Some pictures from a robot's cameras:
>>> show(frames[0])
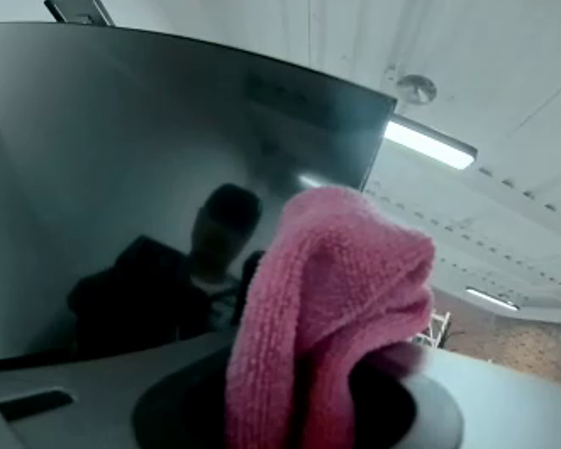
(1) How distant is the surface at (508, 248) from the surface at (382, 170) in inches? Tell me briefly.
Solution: 84.6in or so.
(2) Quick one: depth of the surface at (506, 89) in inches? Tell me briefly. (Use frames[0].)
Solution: It's roughly 39.6in from the lens.
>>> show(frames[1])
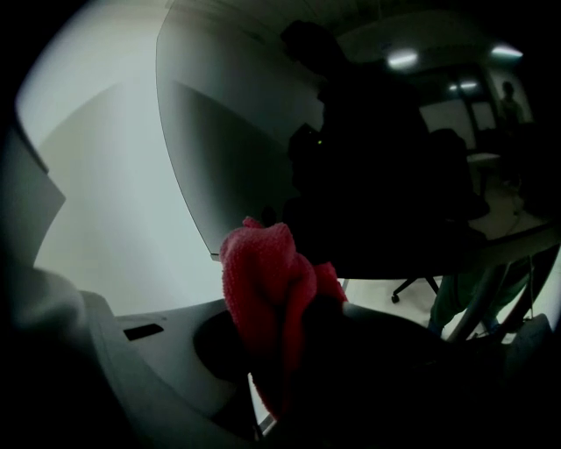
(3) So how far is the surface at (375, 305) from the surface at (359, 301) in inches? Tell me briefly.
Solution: Roughly 5.4in.
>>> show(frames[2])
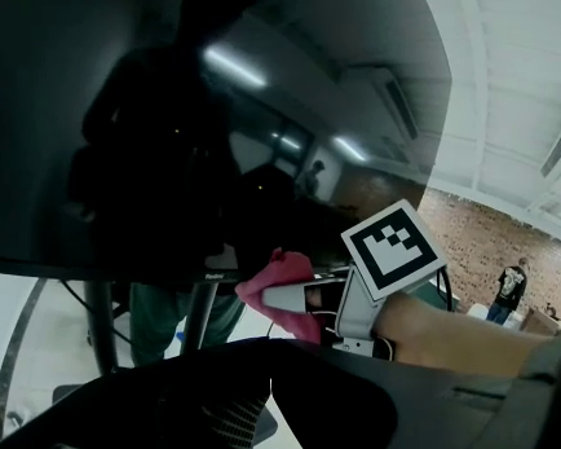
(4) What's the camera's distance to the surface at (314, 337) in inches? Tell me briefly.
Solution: It's 7.5in away.
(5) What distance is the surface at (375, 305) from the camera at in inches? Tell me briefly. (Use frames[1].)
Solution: 33.8in or so.
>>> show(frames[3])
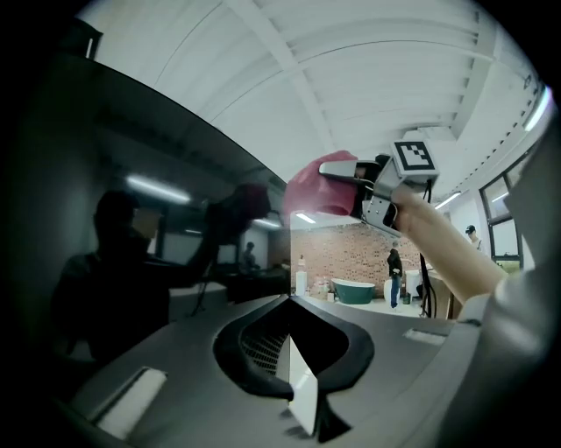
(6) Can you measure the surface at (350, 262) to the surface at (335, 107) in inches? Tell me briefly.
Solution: About 142.4in, straight-line.
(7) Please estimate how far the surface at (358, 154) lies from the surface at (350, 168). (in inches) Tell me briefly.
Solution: 81.1in
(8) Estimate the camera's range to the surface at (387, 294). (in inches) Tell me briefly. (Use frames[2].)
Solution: Close to 5.8in.
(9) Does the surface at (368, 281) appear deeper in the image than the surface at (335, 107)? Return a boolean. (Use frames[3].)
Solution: true
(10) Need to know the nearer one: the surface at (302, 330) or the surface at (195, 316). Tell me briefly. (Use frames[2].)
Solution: The surface at (302, 330) is in front.
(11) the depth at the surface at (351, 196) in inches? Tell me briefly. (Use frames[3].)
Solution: It's 8.6in away.
